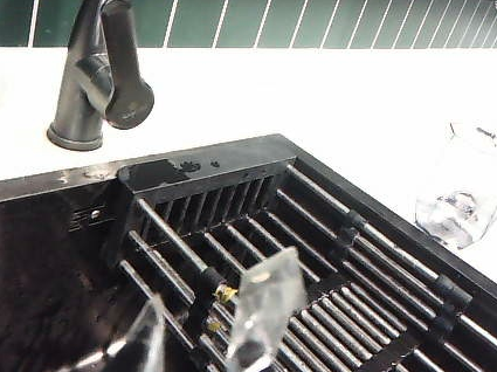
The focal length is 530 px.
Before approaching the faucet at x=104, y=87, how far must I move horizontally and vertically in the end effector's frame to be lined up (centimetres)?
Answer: left 10.2cm, then down 9.2cm
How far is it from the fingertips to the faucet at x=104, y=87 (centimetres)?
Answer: 32.7cm
